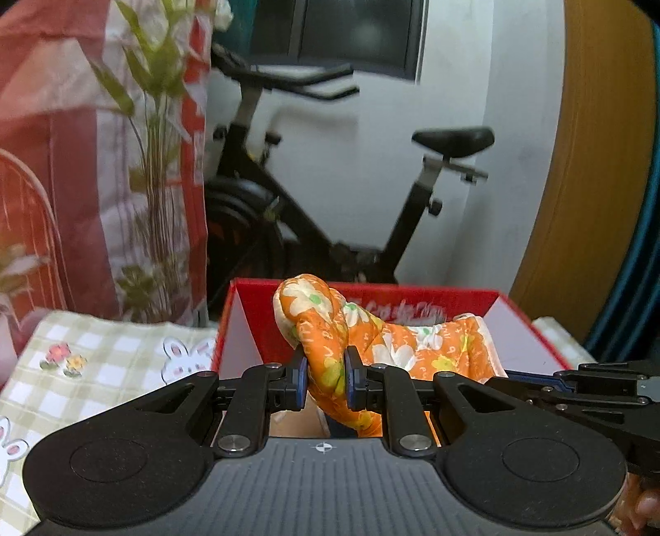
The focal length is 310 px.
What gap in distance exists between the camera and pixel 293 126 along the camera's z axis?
3.546ft

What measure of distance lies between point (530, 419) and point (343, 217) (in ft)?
3.897

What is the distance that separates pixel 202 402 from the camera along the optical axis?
78 millimetres

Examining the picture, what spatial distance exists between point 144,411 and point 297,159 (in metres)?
1.180

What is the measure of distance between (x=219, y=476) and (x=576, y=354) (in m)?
0.631

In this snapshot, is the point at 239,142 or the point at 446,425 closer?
the point at 446,425

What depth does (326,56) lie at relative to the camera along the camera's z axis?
1039mm

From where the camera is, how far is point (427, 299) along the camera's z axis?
1.048 ft

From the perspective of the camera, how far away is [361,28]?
0.961 m

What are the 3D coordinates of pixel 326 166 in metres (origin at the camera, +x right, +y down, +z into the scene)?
(0.008, -0.433, 1.133)

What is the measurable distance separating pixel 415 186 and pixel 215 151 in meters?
0.639

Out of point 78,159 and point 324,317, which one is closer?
point 324,317

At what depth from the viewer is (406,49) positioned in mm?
978

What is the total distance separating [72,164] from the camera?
353 mm

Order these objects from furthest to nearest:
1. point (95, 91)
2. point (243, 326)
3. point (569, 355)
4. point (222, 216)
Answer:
1. point (222, 216)
2. point (569, 355)
3. point (95, 91)
4. point (243, 326)

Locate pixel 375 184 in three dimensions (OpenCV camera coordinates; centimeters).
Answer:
(19.8, -36.6, 114.2)

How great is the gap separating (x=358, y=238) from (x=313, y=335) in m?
1.132

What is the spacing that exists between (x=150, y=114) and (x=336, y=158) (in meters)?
0.742

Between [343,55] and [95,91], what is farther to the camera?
[343,55]

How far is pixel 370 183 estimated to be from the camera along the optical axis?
1144mm

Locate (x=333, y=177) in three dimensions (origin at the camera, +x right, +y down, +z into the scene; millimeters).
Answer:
(34, -393, 1148)

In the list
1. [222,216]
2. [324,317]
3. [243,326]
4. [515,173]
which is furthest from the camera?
[222,216]

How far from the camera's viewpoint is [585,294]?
580 mm
